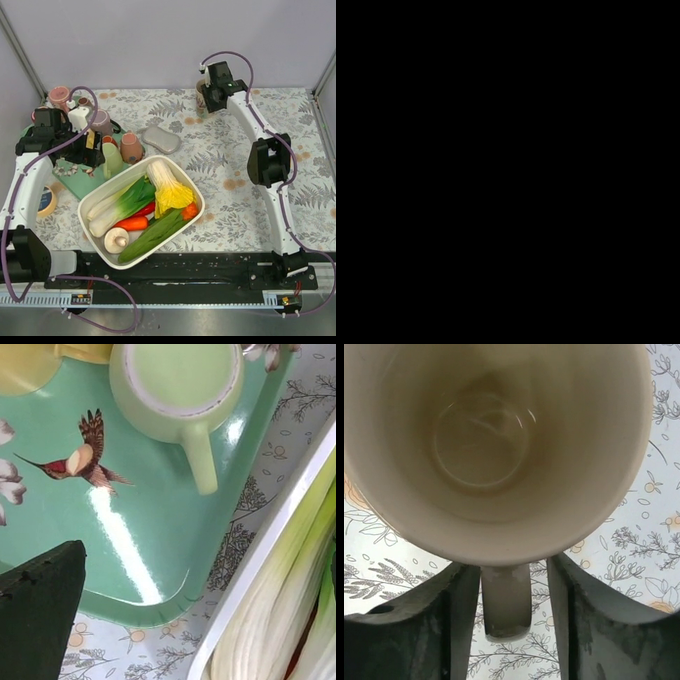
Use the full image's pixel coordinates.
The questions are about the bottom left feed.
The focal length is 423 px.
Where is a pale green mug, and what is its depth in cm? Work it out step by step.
Pixel: (181, 361)
Edge pixels: (109, 375), (235, 406)
Span in the image = sqrt((235 - 109)^2 + (406 - 375)^2) = 130 px
Actual span: about 6.7 cm
Depth = focal length * actual span / span in the image = 423 * 6.7 / 130 = 21.8 cm
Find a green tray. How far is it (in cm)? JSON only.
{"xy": [39, 524], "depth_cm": 30.6}
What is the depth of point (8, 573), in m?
0.111
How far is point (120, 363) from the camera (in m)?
0.204
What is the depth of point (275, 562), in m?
0.300
